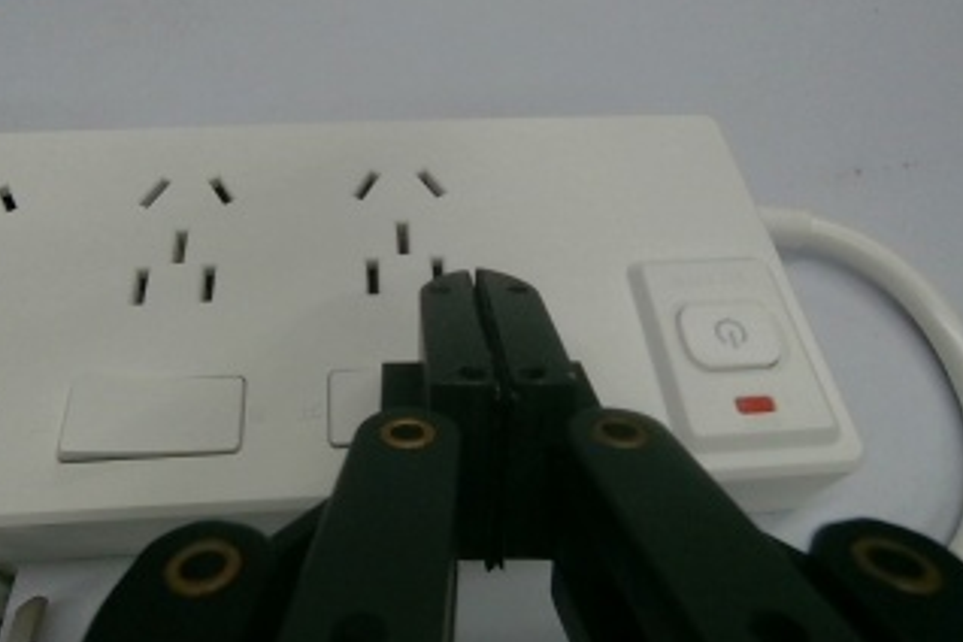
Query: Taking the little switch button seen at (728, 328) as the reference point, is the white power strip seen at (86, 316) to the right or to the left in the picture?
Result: left
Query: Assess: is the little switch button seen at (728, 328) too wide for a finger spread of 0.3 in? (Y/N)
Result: Y
